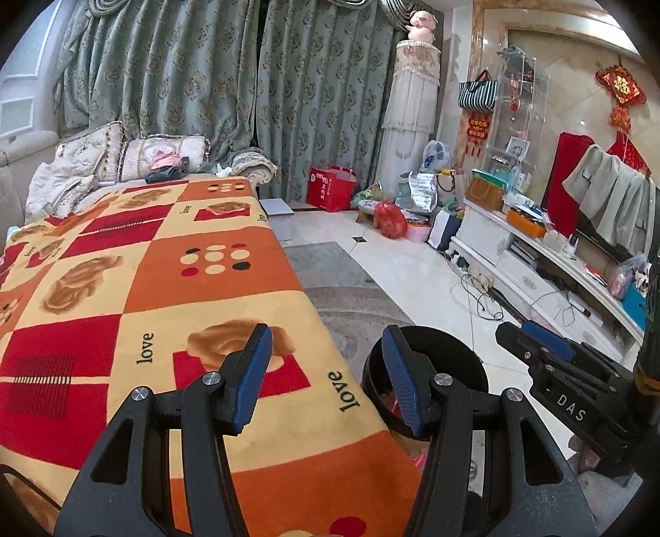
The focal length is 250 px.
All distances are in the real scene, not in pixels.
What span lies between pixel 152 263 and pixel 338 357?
1.343 ft

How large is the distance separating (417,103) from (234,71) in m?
1.582

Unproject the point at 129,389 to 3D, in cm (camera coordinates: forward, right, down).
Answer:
(21.7, -24.3, 14.7)

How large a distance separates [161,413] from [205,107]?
2002mm

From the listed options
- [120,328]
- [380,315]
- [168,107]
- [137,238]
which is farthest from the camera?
[168,107]

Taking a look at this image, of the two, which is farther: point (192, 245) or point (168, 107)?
point (168, 107)

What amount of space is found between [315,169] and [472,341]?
1832 millimetres

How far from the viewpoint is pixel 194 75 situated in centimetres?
126.6

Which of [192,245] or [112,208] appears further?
[112,208]

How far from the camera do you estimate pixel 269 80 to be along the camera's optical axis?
1.539 meters

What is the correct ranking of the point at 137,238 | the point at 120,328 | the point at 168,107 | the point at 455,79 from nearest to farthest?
the point at 120,328, the point at 137,238, the point at 168,107, the point at 455,79

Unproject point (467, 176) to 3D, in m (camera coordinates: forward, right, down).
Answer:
(1.790, 1.179, -0.778)

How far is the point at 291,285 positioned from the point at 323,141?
6.830ft

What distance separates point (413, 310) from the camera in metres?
1.212

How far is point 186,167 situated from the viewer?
1256 mm

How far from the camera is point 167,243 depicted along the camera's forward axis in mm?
504

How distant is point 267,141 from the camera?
1.807 m

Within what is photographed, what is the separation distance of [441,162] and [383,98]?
0.868m

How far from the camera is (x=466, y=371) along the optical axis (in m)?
0.363

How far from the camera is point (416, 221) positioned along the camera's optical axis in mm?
1948

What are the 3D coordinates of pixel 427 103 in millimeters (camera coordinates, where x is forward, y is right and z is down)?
(1858, 938, -1537)

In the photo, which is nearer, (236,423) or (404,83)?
(236,423)

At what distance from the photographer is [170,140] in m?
1.311
